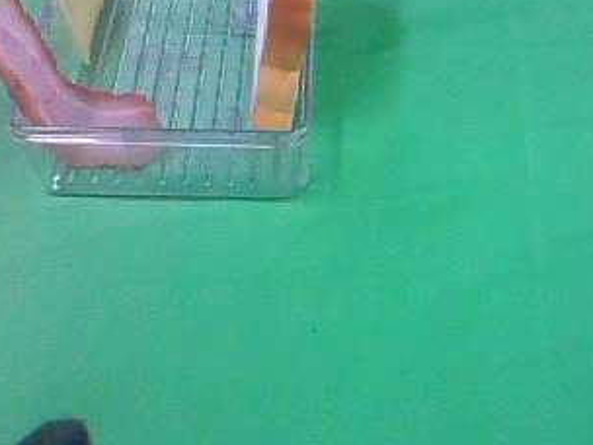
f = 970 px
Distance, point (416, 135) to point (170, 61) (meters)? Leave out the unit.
0.140
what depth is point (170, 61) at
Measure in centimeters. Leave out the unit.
53.0
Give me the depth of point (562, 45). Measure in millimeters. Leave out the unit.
537
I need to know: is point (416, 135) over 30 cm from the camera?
Yes.
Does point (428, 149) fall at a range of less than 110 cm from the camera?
Yes.
